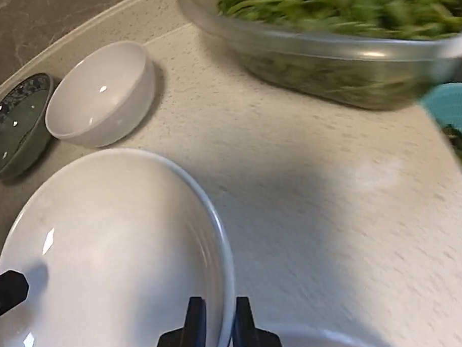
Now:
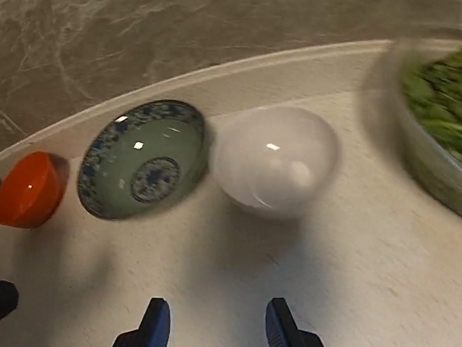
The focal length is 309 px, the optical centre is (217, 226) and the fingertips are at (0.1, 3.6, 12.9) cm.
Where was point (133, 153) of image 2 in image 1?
[12, 129]
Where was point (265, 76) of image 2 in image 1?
[106, 30]
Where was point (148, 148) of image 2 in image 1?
[23, 121]
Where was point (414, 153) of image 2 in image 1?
[233, 47]
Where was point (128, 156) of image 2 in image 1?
[8, 132]
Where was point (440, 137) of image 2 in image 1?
[248, 17]
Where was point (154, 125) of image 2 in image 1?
[27, 100]
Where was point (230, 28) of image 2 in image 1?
out of view
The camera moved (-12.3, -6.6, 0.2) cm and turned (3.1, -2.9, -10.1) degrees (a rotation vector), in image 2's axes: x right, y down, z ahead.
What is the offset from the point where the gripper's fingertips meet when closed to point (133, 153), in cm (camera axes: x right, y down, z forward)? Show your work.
Same point in image 1: (12, 129)
Lens distortion: too large to triangulate
Depth by eye ≈ 34.5 cm
Right of the camera ≈ -9.8 cm
Down from the camera ≈ -8.5 cm
From the fingertips = (right, down, depth) − fingertips = (-9.8, -8.5, 34.5) − (0.1, 3.6, 12.9) = (-9.9, -12.1, 21.6) cm
Would the fingertips close on that exact spot? no
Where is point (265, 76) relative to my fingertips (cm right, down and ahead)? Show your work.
Same point in image 1: (106, 30)
Lens distortion: too large to triangulate
Depth by eye ≈ 30.4 cm
Right of the camera ≈ 5.2 cm
Down from the camera ≈ -16.2 cm
From the fingertips = (right, down, depth) − fingertips = (5.2, -16.2, 30.4) − (0.1, 3.6, 12.9) = (5.1, -19.8, 17.5) cm
Would the fingertips close on that exact spot? no
